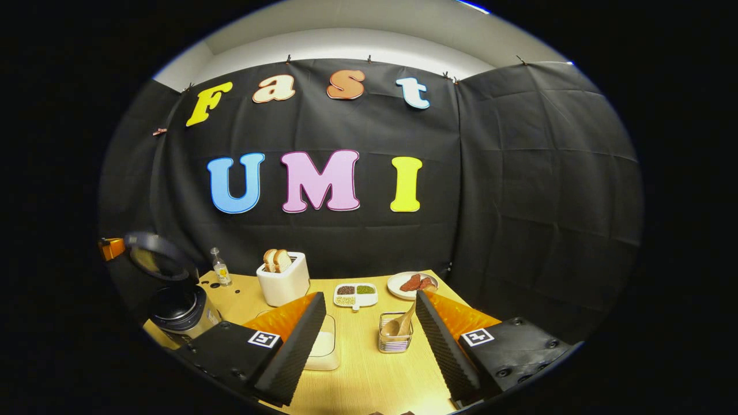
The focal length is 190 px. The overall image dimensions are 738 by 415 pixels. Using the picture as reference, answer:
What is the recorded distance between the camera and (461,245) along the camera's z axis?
102.5cm

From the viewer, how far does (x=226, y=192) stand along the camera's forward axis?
69.2 cm

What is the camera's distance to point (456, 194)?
1.019m

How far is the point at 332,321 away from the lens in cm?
46.8

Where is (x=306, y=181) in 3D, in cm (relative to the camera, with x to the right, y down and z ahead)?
(-28.2, -15.6, 79.8)

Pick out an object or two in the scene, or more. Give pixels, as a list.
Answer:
- table (369,380)

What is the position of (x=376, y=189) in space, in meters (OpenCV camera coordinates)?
(0.036, -0.125, 0.888)

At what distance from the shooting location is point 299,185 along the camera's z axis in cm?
79.2

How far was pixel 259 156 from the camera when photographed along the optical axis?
72.0cm

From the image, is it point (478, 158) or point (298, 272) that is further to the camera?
point (478, 158)

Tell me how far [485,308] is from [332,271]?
91.6 cm

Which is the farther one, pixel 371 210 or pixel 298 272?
pixel 371 210

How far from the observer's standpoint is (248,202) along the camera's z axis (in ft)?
2.404

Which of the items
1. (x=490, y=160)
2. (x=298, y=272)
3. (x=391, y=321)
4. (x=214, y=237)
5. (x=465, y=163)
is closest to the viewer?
(x=391, y=321)

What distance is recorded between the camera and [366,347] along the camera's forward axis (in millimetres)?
358

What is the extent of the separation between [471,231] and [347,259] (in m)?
0.727

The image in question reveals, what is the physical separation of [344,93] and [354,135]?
294 mm

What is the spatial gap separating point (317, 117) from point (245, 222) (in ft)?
2.201
